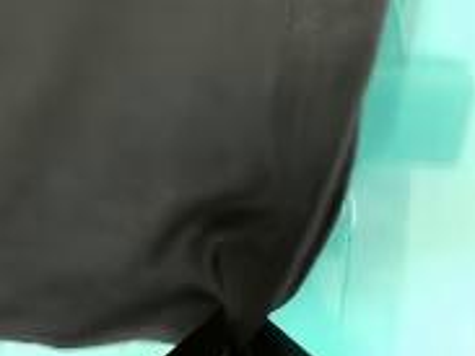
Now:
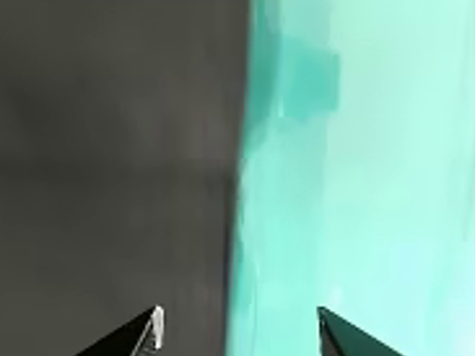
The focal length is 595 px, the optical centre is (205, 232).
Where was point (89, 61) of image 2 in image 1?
out of view
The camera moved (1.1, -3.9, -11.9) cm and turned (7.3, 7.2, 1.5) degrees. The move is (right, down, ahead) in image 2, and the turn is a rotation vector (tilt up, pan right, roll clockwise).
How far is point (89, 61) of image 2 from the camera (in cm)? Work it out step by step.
In image 1: out of view, so can't triangulate
Estimated depth ≈ 22.8 cm
